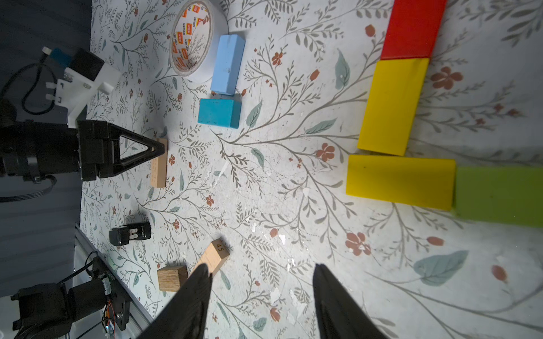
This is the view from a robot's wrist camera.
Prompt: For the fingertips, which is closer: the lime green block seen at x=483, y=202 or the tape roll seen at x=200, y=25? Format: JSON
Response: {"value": "lime green block"}

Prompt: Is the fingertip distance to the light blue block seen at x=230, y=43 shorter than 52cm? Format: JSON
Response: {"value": true}

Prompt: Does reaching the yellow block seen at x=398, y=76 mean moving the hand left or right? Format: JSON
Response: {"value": "right"}

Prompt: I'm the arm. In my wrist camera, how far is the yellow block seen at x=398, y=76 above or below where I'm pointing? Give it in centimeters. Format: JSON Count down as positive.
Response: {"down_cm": -8.1}

